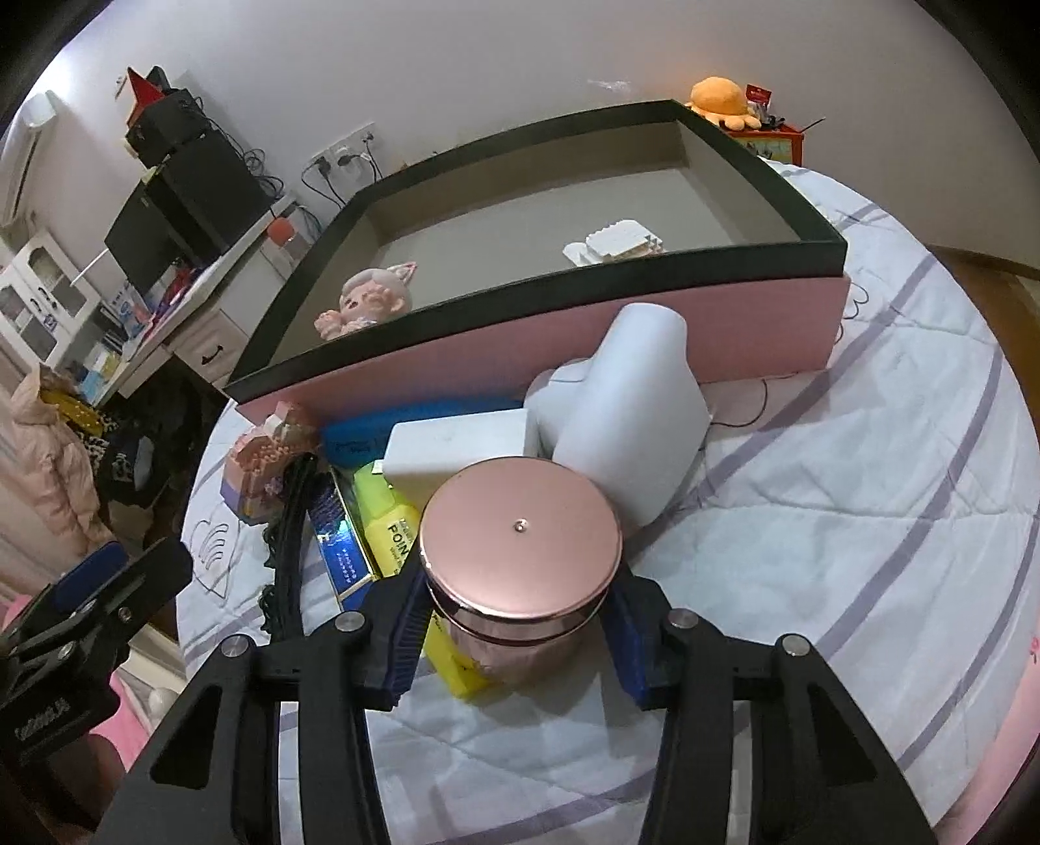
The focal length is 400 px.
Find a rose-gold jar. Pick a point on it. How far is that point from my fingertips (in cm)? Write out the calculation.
Where the fingertips would meet: pixel (516, 556), depth ≈ 12.9 cm
Rose-gold jar: pixel (518, 538), depth ≈ 8.8 cm
Forward = object depth - fingertip depth = 8.8 - 12.9 = -4.1 cm
Right of the fingertips ≈ 0.0 cm
Down from the fingertips ≈ -1.6 cm
Total distance = sqrt(forward^2 + right^2 + down^2) = sqrt((-4.1)^2 + 0.0^2 + (-1.6)^2) = 4.4 cm
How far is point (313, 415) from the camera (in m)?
0.179
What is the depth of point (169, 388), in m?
1.240
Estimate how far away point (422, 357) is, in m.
0.144
